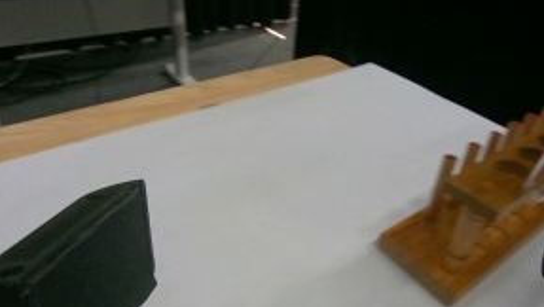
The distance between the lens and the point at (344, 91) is 20.2 inches.
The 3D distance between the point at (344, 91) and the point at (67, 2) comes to 54.7 inches.
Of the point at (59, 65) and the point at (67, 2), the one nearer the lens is the point at (67, 2).
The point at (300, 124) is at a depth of 17.4 inches.
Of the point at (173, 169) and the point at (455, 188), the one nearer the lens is the point at (455, 188).
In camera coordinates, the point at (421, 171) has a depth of 15.1 inches.
